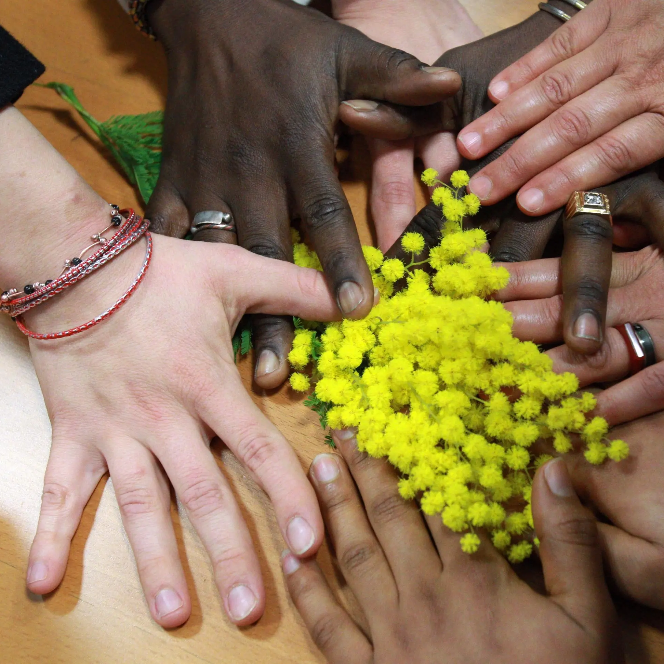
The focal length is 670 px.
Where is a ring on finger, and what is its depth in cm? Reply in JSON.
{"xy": [638, 346], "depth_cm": 27.1}
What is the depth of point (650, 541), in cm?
24.3
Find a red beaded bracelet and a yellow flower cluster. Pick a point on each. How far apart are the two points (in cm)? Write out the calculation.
Red beaded bracelet: pixel (76, 264), depth ≈ 26.6 cm
Yellow flower cluster: pixel (450, 386), depth ≈ 24.7 cm
Gap in the image plane ≈ 15.4 cm
Depth gap = 26.6 - 24.7 = 1.9 cm
Total distance = sqrt(gap in the image plane^2 + depth gap^2) = sqrt(15.4^2 + 1.9^2) = 15.5 cm
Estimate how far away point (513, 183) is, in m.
0.307
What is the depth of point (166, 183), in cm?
32.5
